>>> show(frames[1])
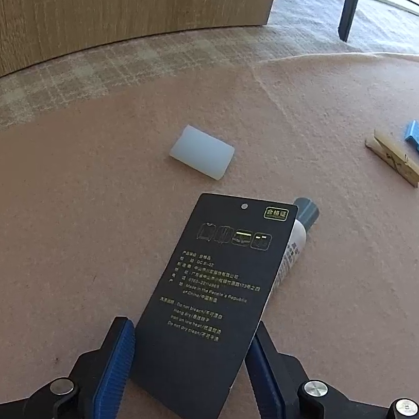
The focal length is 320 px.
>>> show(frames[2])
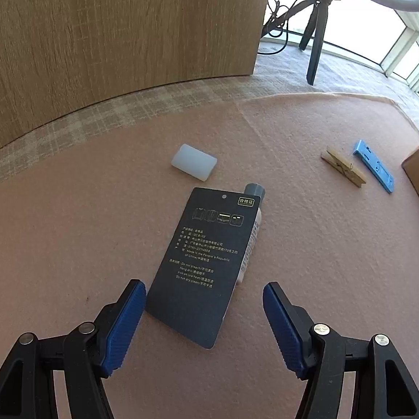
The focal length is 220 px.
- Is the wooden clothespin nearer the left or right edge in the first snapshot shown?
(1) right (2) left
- 1
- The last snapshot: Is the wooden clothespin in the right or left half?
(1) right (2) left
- 1
